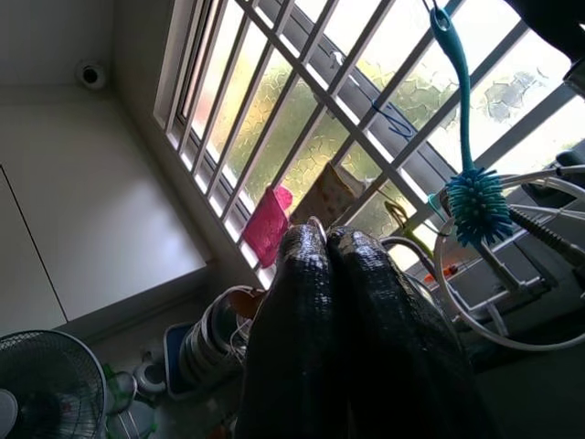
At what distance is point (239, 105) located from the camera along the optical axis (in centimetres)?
108.1

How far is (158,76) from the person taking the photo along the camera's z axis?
1.25 meters

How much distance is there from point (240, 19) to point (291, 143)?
0.36m

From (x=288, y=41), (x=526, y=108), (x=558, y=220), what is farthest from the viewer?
(x=288, y=41)

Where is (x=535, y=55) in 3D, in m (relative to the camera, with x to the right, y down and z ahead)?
(0.395, -0.258, 0.579)

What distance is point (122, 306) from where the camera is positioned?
1159 millimetres

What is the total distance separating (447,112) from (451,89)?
0.226ft

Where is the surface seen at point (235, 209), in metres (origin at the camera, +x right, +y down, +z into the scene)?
(-0.178, -0.022, 1.227)

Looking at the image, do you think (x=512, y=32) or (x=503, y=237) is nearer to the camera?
(x=503, y=237)

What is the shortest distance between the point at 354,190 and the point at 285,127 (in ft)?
0.95

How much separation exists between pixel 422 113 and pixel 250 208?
0.64m

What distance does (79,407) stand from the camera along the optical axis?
0.84 meters

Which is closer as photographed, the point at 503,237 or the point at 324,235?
the point at 324,235

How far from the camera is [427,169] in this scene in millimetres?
731

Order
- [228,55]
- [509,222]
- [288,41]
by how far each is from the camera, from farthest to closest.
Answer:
1. [228,55]
2. [288,41]
3. [509,222]

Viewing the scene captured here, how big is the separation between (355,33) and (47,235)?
105.0cm

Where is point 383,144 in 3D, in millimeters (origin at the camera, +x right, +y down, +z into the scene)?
(195, -147, 750)

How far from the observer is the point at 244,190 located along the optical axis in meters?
1.19

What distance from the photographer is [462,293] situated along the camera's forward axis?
1.980 feet

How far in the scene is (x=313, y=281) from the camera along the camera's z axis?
66 mm

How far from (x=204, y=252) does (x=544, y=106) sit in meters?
1.08

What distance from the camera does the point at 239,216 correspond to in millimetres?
1223

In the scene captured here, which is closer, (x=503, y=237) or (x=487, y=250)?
(x=503, y=237)
